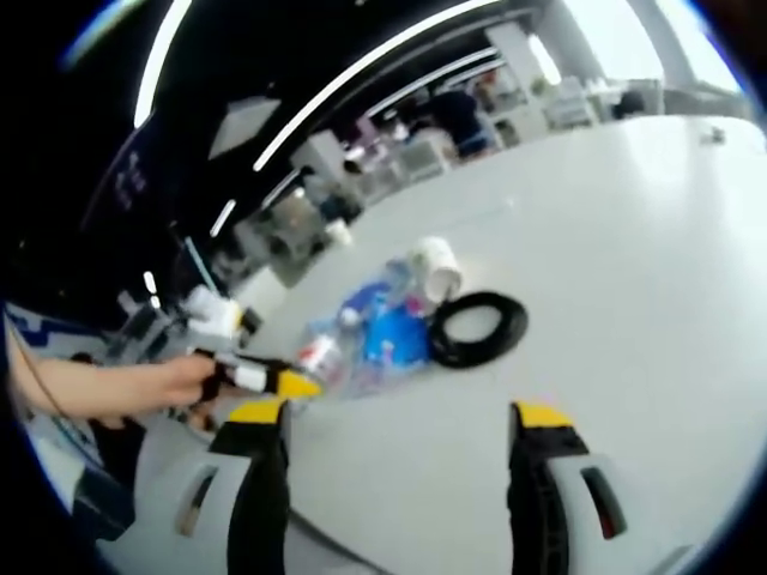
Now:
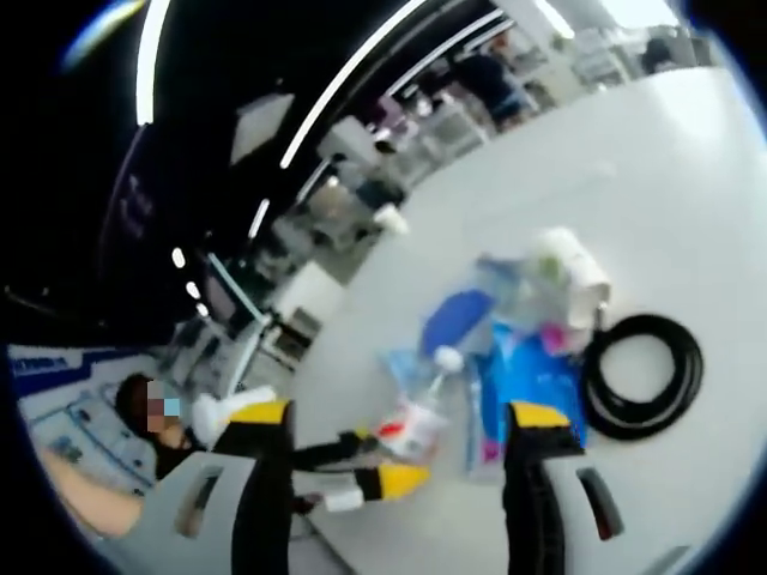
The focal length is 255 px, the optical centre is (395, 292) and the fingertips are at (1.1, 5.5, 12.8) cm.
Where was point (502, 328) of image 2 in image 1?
[380, 300]
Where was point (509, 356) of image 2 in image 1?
[381, 317]
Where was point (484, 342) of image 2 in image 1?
[370, 311]
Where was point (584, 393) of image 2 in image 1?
[429, 339]
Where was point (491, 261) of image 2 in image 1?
[393, 262]
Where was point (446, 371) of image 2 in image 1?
[344, 325]
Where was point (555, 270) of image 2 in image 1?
[421, 261]
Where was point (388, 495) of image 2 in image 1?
[284, 393]
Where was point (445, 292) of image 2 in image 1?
[362, 285]
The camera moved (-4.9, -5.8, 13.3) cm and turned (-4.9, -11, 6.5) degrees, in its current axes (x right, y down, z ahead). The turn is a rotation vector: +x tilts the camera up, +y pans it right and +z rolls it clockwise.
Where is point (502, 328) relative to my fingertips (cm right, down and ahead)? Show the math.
Match in image 1: (380, 300)
Lens distortion: too large to triangulate
Depth ≈ 22.2 cm
Right of the camera ≈ 10.0 cm
Down from the camera ≈ 3.4 cm
Offset = (right, down, depth) − fingertips = (10.0, 3.4, 22.2) − (1.1, 5.5, 12.8) = (8.9, -2.1, 9.4) cm
Between the fingers? no
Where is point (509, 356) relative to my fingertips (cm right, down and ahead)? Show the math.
Match in image 1: (381, 317)
Lens distortion: too large to triangulate
Depth ≈ 20.8 cm
Right of the camera ≈ 10.3 cm
Down from the camera ≈ 5.8 cm
Offset = (right, down, depth) − fingertips = (10.3, 5.8, 20.8) − (1.1, 5.5, 12.8) = (9.2, 0.3, 8.0) cm
Between the fingers? no
